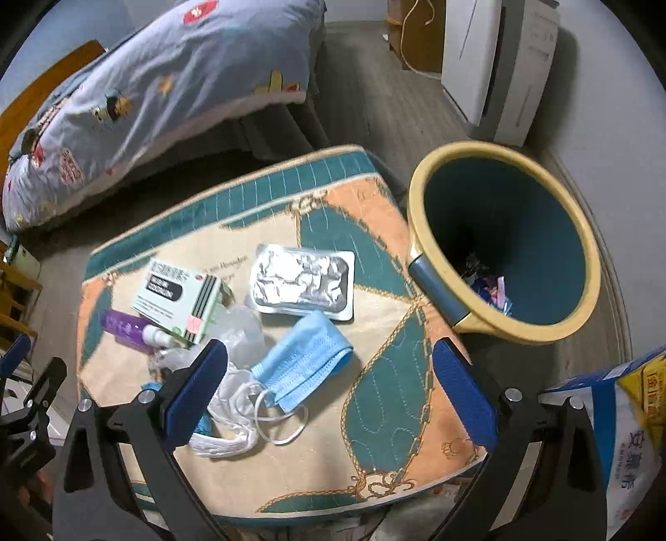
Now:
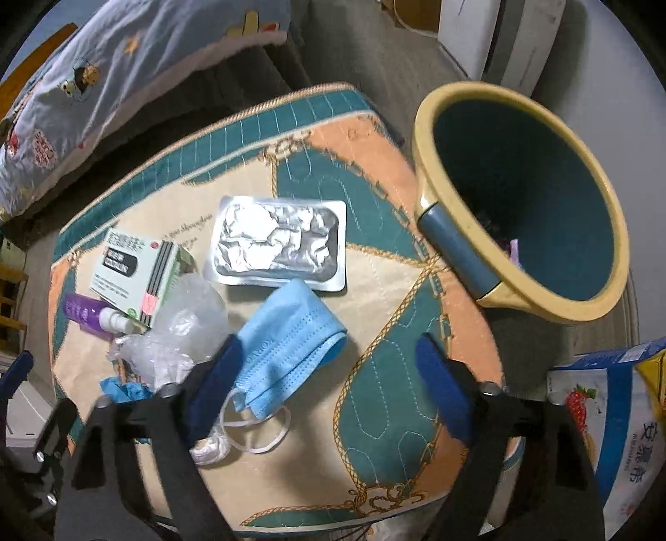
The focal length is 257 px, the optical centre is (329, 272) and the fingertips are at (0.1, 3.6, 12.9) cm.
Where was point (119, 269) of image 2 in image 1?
[163, 294]
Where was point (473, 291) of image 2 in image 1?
[450, 320]
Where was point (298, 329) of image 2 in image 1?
[318, 345]
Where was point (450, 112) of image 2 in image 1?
[441, 172]
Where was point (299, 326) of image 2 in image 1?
[319, 342]
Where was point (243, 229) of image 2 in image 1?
[276, 271]
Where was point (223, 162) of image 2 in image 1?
[255, 212]
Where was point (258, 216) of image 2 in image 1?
[288, 262]
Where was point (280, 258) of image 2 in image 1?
[304, 295]
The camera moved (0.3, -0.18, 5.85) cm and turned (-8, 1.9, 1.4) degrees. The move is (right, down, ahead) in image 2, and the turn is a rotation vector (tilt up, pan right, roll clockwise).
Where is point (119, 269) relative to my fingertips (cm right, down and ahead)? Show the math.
In image 1: (163, 294)
Lens distortion: too large to triangulate
Depth by eye: about 17.8 cm
Right of the camera: about -19.5 cm
Down from the camera: about -0.3 cm
Offset = (right, down, depth) - fingertips = (-19.5, -0.3, 17.8) - (0.1, 3.6, 12.9) = (-19.6, -3.9, 4.9) cm
Between the fingers? no
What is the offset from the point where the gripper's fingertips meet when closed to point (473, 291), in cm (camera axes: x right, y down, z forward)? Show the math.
In image 1: (450, 320)
Lens distortion: too large to triangulate
Depth by eye: about 14.4 cm
Right of the camera: about 9.1 cm
Down from the camera: about 1.2 cm
Offset = (right, down, depth) - fingertips = (9.1, 1.2, 14.4) - (0.1, 3.6, 12.9) = (9.0, -2.4, 1.5) cm
Between the fingers? no
